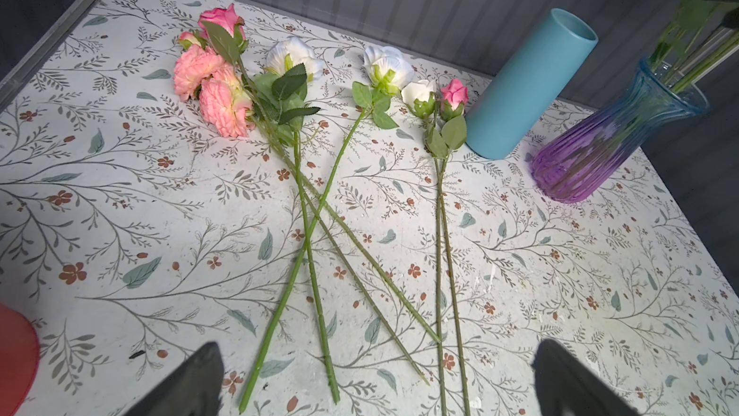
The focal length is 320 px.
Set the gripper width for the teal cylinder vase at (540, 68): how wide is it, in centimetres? Roughly 8.5 cm
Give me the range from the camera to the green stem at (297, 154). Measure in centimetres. Roughly 39.2 cm
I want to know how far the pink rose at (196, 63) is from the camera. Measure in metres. Roughly 0.379 m
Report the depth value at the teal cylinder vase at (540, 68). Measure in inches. Roughly 17.0 in
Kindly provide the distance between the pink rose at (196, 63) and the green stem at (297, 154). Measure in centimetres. Roughly 15.5 cm
